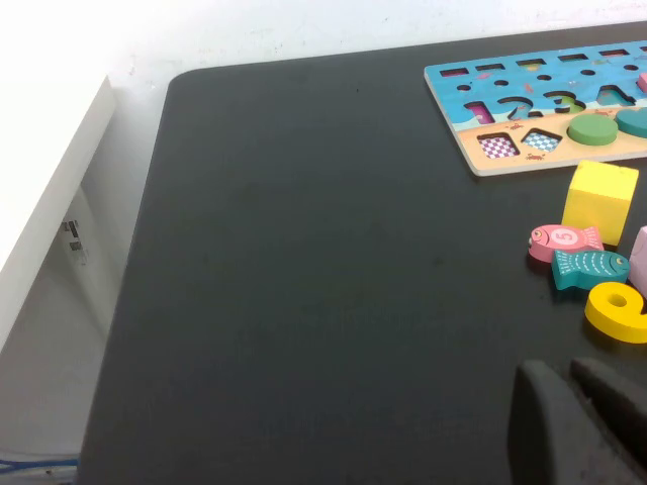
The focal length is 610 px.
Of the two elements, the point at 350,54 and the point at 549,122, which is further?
the point at 350,54

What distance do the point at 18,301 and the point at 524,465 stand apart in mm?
409

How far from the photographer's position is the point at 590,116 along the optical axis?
1.644 feet

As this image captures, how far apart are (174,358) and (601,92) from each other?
437 millimetres

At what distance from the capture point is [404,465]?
0.947 feet

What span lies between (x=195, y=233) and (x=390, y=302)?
0.15 m

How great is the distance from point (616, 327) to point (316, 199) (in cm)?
22.0

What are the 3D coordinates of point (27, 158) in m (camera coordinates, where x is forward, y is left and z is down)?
(0.535, 0.257, -0.078)

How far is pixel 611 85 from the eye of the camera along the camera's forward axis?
55.7 centimetres

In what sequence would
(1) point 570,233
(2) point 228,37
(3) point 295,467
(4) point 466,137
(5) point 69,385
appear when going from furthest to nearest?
1. (5) point 69,385
2. (2) point 228,37
3. (4) point 466,137
4. (1) point 570,233
5. (3) point 295,467

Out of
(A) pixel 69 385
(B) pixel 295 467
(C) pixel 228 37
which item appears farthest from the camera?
(A) pixel 69 385

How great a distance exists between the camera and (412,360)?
33.6cm

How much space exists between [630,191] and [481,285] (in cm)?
10.7

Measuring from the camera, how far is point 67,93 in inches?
24.91

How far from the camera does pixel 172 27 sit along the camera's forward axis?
0.64 m

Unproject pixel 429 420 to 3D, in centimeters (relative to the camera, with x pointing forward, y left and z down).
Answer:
(30.6, -5.1, 8.6)

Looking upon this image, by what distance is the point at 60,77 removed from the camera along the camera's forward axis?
666 millimetres

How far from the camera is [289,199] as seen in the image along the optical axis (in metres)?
0.46

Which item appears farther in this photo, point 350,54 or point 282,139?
point 350,54

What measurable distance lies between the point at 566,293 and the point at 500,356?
6.7cm

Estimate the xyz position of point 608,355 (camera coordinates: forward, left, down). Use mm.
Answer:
(331, -151, 57)

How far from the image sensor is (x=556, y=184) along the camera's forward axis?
1.489 feet

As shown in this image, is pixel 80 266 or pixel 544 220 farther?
pixel 80 266
